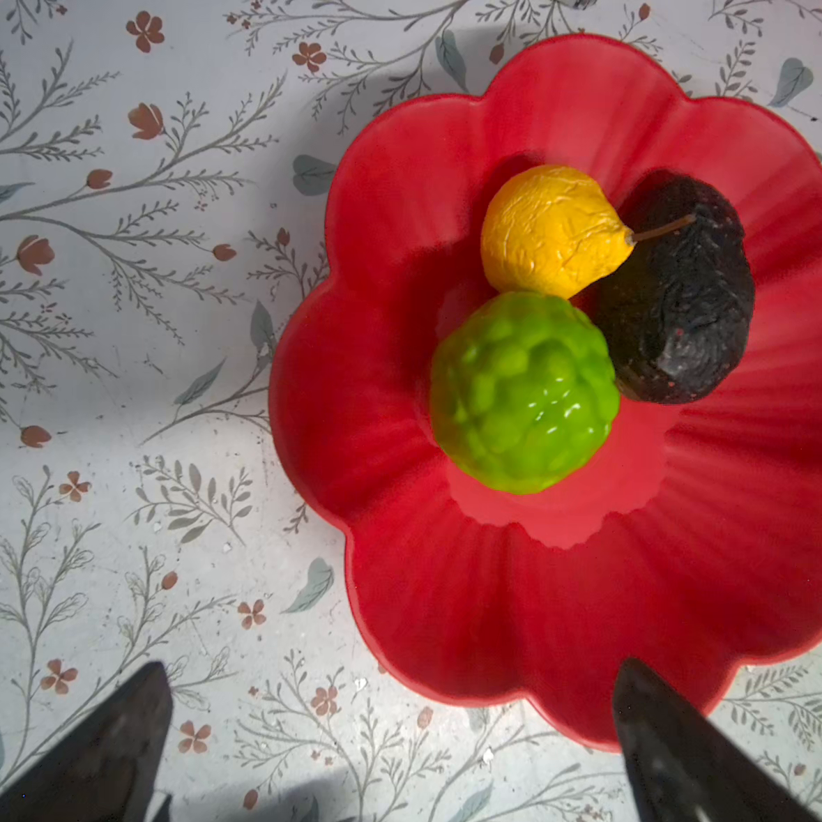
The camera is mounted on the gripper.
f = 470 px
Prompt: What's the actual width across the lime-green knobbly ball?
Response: 6.6 cm.

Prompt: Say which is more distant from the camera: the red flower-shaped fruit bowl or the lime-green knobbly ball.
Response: The red flower-shaped fruit bowl.

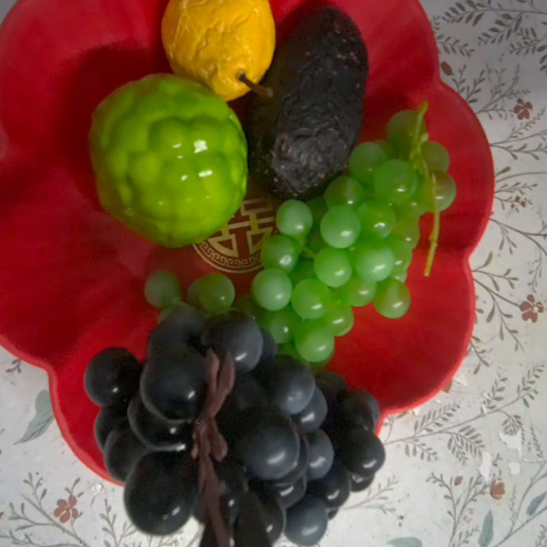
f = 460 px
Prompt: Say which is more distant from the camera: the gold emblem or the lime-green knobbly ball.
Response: The gold emblem.

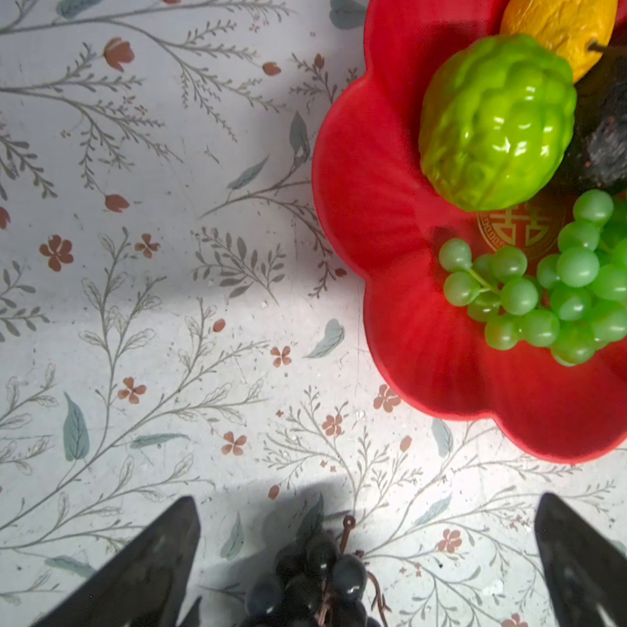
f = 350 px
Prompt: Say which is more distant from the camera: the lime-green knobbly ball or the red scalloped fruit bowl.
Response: The red scalloped fruit bowl.

